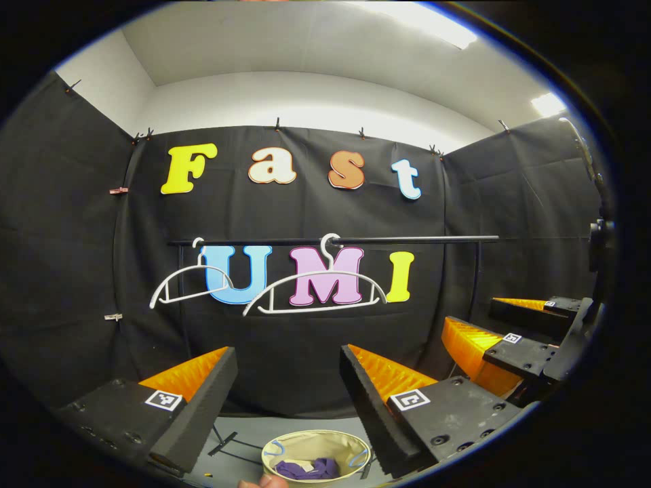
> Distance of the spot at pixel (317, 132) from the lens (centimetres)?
The spot at pixel (317, 132) sits about 109.1 cm away.
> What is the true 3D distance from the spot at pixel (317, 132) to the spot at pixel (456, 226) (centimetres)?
Around 103.3 cm.
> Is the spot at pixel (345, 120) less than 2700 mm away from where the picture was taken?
Yes.
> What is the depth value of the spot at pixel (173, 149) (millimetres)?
I'd say 852 mm.
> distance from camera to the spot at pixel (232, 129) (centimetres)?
Roughly 96.8 cm from the viewpoint.
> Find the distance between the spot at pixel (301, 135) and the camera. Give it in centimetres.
Close to 106.2 cm.
